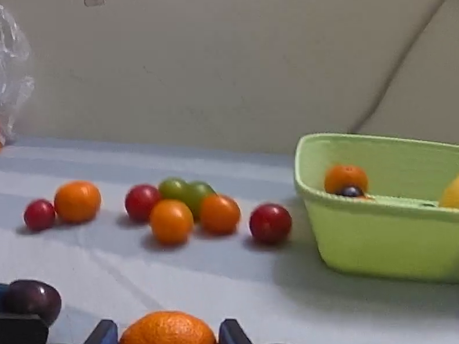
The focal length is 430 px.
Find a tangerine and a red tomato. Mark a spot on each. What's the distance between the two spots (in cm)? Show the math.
Tangerine: at (76, 201), depth ≈ 34.4 cm
Red tomato: at (270, 223), depth ≈ 28.7 cm
Difference in the image plane ≈ 14.4 cm
Depth difference = 34.4 - 28.7 = 5.7 cm
Distance = √(difference in the image plane² + depth difference²) = √(14.4² + 5.7²) = 15.5 cm
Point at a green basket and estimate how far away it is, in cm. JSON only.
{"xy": [409, 250], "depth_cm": 22.1}
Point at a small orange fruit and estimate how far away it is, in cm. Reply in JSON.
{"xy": [347, 178], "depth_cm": 32.8}
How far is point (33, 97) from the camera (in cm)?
67.8
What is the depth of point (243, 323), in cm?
22.3
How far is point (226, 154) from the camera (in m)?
0.543
